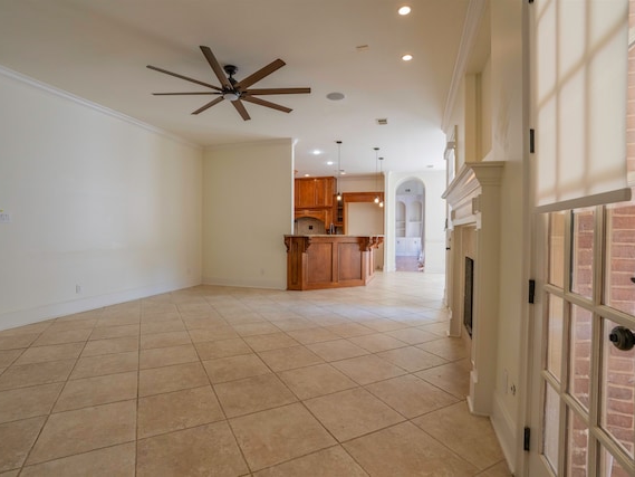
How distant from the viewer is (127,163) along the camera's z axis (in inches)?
201

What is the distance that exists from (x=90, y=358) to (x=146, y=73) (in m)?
3.15

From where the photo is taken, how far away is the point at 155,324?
12.6ft

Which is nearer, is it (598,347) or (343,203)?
(598,347)

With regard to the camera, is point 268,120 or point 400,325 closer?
point 400,325

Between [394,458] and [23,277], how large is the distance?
453cm

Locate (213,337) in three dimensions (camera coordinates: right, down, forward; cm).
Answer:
(-113, 108, 337)

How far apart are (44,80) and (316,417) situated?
4.92m

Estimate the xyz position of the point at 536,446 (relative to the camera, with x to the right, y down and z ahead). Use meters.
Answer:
(0.93, 0.89, 1.37)

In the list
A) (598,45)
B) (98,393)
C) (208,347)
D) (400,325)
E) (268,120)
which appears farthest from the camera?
(268,120)

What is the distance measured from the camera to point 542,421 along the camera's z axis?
1.35 metres

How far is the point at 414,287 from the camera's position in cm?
686

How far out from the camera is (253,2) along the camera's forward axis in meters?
2.56

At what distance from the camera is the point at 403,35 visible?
2978 mm

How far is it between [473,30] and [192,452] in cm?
370

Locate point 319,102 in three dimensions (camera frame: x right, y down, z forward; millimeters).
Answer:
(24, -1944, 4480)

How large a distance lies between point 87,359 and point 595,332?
3494 mm

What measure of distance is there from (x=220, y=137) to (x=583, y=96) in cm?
607

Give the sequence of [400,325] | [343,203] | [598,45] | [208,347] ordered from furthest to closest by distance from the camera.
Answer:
[343,203] → [400,325] → [208,347] → [598,45]

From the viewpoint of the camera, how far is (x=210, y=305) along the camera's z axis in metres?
4.88

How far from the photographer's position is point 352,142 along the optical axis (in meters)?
6.57

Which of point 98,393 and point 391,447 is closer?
point 391,447

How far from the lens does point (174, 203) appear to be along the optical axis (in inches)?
241
